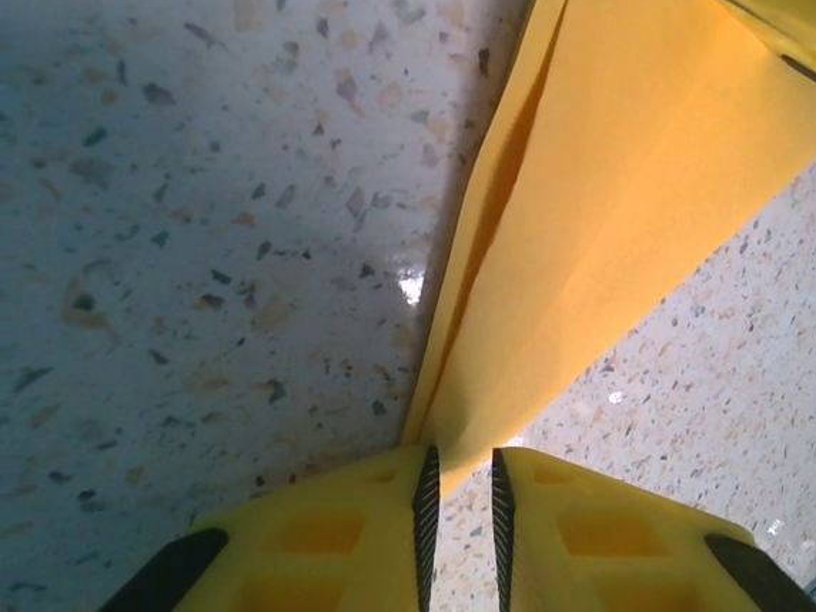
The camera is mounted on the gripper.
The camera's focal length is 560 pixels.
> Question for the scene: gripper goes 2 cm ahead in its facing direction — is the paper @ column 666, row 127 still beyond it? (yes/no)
yes
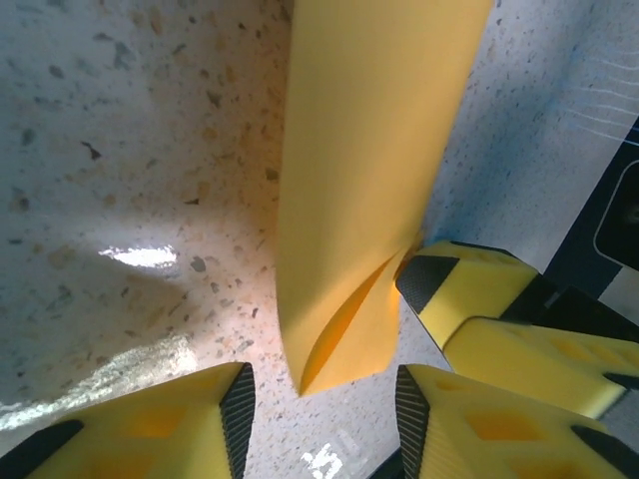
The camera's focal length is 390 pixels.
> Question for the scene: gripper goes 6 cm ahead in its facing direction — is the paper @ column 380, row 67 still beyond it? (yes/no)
no
